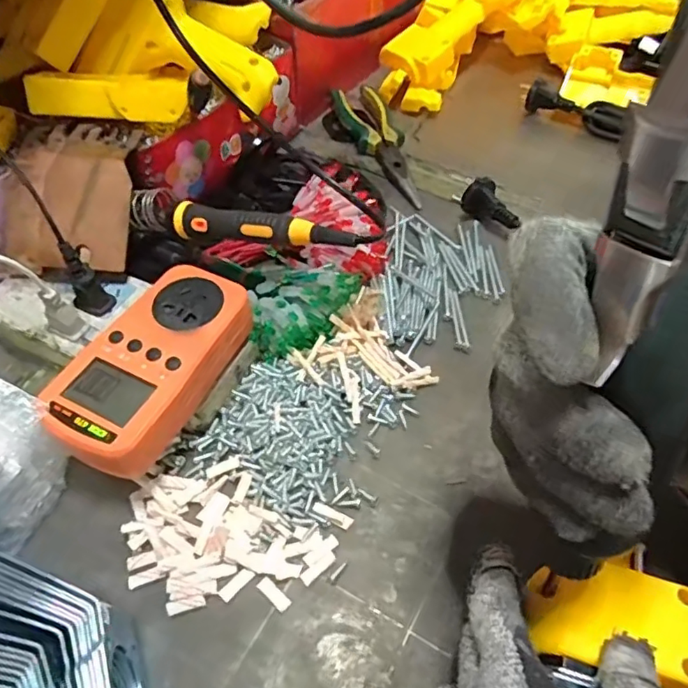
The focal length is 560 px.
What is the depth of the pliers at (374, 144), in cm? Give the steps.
Edges: (340, 91), (414, 210)
Real span parallel to the image plane ≈ 13.9 cm
Span in pixels = √((414 − 340)² + (210 − 91)²) = 140 px
Distance from the camera = focal length × real span ÷ span in pixels = 560 × 13.9 ÷ 140 = 55.6 cm
